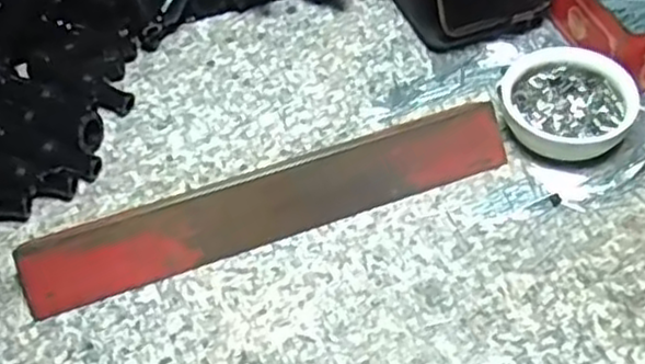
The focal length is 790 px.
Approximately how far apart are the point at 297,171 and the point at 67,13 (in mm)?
205

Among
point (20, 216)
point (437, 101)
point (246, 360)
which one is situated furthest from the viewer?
point (437, 101)

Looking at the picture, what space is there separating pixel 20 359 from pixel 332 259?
15.7 centimetres

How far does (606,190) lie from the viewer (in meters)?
0.426

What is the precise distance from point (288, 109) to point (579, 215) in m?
0.180

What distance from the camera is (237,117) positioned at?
1.559ft

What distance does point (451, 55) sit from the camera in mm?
503

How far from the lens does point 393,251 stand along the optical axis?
1.337ft

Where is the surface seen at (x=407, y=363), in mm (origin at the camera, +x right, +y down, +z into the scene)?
(40, 84, 368)

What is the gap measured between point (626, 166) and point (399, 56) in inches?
6.14

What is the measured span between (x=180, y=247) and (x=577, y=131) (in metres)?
0.225

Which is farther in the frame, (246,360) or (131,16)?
(131,16)

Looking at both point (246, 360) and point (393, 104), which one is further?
point (393, 104)

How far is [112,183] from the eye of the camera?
44.7 cm

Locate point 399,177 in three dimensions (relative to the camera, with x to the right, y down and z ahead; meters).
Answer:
(0.042, -0.003, 0.430)

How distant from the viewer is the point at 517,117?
1.455ft

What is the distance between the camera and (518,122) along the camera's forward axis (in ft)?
1.449

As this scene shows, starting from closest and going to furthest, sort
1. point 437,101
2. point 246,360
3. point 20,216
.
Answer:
point 246,360, point 20,216, point 437,101

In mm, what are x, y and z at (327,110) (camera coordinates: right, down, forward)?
(3, -44, 477)

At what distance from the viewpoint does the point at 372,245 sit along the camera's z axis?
1.348 ft

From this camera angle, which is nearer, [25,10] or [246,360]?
[246,360]

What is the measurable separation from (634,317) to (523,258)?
58 mm

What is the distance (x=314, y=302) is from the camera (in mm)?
391
